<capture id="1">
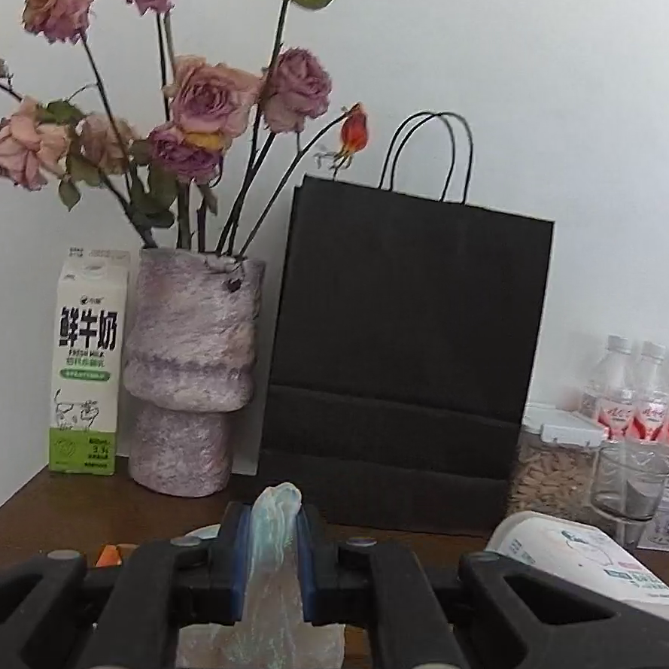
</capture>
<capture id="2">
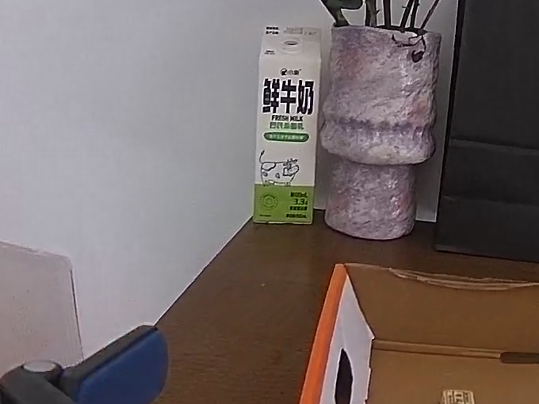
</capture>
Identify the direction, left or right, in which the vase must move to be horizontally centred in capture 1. Right.
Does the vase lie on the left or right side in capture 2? Right.
